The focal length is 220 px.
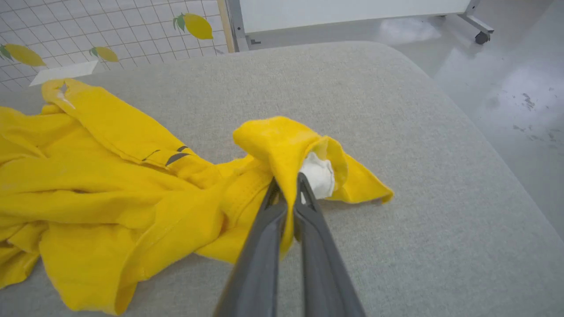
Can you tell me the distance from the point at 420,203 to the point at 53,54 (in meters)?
1.066

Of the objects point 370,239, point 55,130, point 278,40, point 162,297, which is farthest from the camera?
point 278,40

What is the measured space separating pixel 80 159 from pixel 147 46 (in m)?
0.663

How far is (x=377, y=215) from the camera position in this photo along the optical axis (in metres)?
0.210

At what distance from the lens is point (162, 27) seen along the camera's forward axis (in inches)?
26.57

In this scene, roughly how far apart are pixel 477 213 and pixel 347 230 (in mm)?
138

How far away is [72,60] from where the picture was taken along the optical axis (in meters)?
0.694

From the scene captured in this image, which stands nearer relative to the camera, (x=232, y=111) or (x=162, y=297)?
(x=162, y=297)

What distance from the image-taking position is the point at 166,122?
270 mm

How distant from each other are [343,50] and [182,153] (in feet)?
1.008

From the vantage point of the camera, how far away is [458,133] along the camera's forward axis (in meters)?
0.274

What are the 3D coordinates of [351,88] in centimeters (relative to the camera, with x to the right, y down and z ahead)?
(10.5, -10.3, 32.3)

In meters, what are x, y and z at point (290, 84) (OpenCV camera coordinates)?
(0.014, -0.109, 0.324)

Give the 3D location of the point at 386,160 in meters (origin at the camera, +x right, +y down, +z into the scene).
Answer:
(0.122, 0.005, 0.250)

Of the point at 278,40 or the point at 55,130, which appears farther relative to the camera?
the point at 278,40

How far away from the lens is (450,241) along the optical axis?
7.73 inches

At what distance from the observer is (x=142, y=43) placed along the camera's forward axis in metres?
0.701

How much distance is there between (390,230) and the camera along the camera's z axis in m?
0.202

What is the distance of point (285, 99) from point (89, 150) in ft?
0.782

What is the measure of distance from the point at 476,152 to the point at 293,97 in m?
0.238

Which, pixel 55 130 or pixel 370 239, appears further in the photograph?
pixel 55 130

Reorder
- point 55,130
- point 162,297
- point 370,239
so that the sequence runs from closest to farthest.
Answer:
point 162,297 → point 370,239 → point 55,130

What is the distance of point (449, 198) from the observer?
0.223 metres
